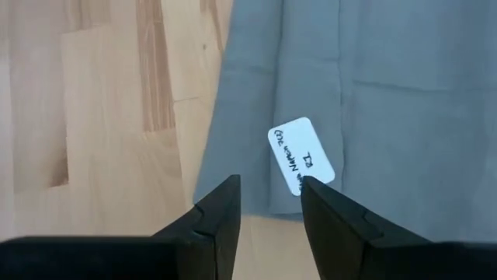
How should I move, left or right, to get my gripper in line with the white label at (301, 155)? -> For the white label at (301, 155), it's right.
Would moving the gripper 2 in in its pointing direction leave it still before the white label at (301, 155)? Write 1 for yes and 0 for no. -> 1
